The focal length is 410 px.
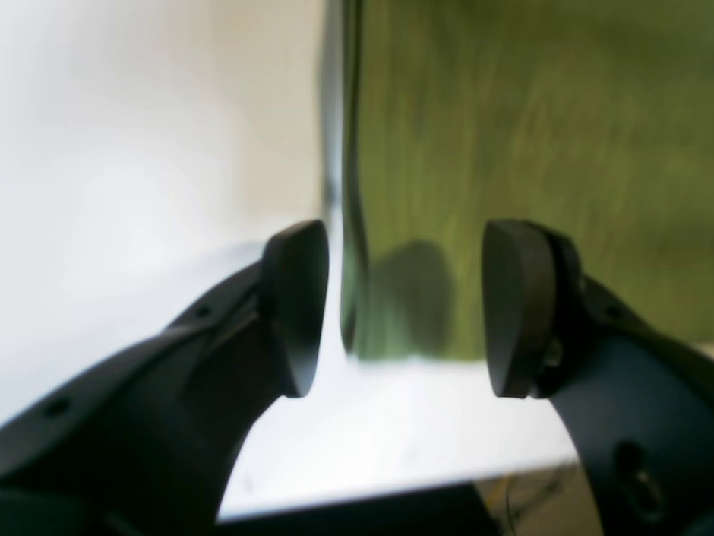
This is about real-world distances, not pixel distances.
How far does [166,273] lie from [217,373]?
0.069 meters

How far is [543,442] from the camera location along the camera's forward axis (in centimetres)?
14.6

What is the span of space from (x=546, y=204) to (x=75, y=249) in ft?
0.497

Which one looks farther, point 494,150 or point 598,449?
point 494,150

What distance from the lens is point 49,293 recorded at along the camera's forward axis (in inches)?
5.39

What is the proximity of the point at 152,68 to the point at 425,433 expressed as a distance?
0.475 ft

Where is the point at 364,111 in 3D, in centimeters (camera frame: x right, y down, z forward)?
(0.3, -4.9, 13.1)

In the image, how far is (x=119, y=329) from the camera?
13.9 centimetres

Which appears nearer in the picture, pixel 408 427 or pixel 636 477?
pixel 636 477

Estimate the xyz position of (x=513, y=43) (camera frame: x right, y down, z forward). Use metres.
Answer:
(0.052, -0.074, 0.131)

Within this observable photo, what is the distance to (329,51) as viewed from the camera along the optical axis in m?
0.131

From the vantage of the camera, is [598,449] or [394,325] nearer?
[598,449]

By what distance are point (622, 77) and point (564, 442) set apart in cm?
13.5

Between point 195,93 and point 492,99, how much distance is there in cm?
9.3

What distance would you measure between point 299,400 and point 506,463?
8.0cm

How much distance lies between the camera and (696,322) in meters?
0.149

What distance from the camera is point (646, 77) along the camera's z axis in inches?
5.28

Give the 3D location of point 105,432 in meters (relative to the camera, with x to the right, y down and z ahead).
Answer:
(-0.033, 0.022, 0.060)

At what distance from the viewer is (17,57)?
0.424ft

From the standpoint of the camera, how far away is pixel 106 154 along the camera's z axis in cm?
13.3

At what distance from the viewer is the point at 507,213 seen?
0.455 ft
